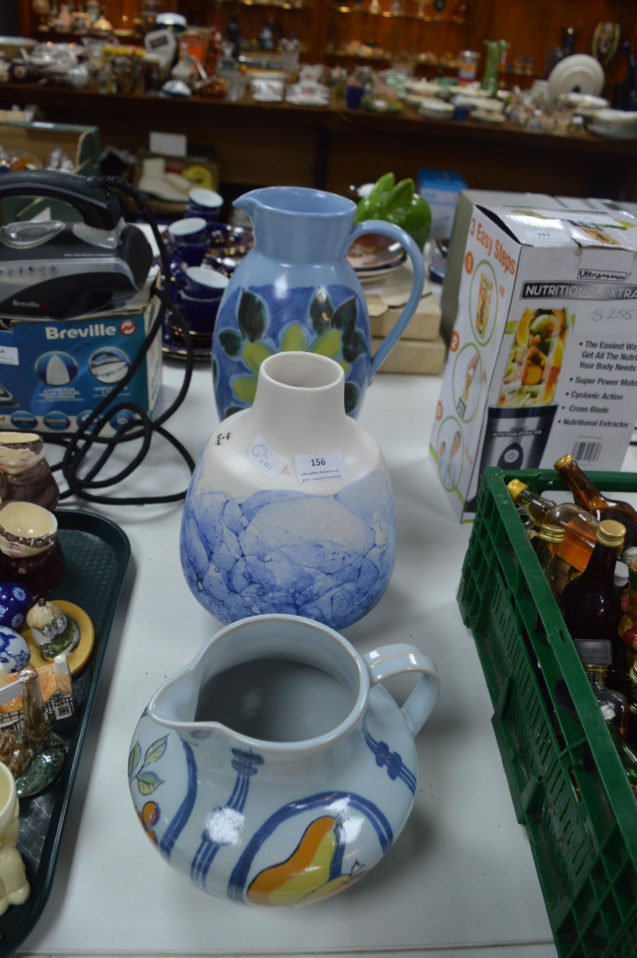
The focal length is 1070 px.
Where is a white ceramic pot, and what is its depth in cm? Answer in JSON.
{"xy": [281, 762], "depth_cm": 71.6}
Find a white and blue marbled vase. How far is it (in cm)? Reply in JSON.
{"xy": [286, 512], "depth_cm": 85.7}
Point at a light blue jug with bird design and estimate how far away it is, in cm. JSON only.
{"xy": [301, 294], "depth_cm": 106.1}
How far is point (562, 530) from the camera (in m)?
0.927
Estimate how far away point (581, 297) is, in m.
1.058
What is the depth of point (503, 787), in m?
0.899
